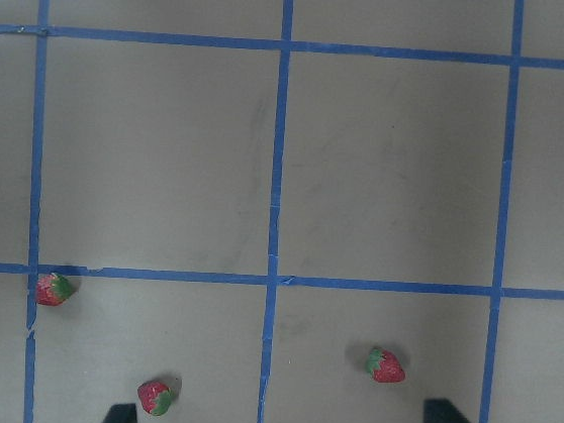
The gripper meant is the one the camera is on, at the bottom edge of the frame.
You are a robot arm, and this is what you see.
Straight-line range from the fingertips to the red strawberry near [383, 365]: 33.5 cm.
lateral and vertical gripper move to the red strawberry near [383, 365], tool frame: 12.4 cm right; 9.4 cm down.
